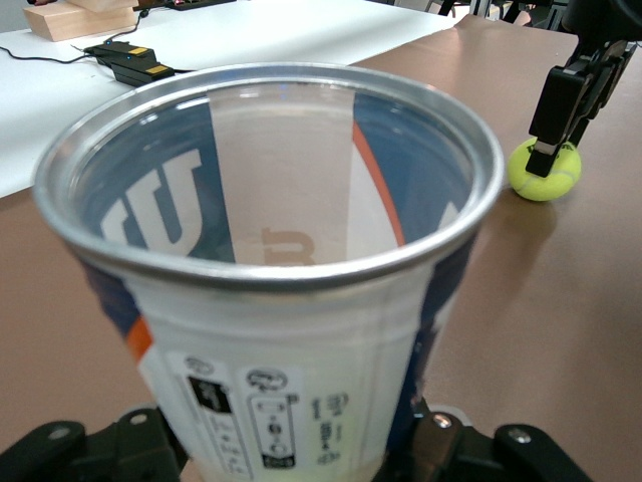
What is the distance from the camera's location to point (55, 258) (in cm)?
33.1

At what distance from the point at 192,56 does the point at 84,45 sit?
240 mm

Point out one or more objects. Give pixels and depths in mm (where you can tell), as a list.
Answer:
- ball (550, 189): 397 mm
- can (272, 261)

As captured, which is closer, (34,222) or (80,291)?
(80,291)

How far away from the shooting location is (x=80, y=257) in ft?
0.223

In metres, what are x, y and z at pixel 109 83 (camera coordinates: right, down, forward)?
(-0.357, -0.269, 0.641)

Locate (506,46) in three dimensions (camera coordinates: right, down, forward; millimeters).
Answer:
(397, -434, 842)

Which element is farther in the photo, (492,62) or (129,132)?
(492,62)

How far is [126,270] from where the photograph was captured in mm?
63

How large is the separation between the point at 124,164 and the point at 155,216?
0.021m

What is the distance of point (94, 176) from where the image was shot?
0.104 meters

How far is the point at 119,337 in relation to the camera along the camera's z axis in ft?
0.903

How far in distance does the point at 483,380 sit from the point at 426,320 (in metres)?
0.211

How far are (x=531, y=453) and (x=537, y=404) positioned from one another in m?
0.182

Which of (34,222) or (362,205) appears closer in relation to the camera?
(362,205)

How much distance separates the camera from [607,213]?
15.80 inches

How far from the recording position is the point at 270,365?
0.072 meters

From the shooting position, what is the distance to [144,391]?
0.246 meters
